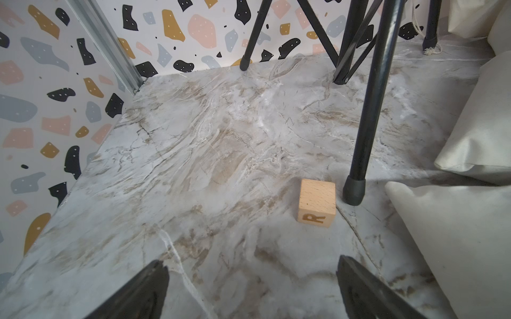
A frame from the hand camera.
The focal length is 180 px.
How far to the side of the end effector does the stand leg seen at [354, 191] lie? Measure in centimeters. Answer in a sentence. To be in line with the stand leg seen at [354, 191], the fingertips should slide 9.2 centimeters to the right.
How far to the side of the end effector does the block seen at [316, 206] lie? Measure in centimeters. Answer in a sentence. To be in line with the block seen at [316, 206], the fingertips should slide 5.4 centimeters to the right.
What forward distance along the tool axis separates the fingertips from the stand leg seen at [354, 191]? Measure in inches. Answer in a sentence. The along-axis distance from the fingertips to the stand leg seen at [354, 191] works out to 2.8 inches.
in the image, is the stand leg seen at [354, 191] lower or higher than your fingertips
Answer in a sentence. The stand leg seen at [354, 191] is higher in the image.
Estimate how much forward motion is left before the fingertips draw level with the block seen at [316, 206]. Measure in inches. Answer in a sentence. Looking down the gripper's axis, the fingertips are behind the block seen at [316, 206] by 2.3 inches.
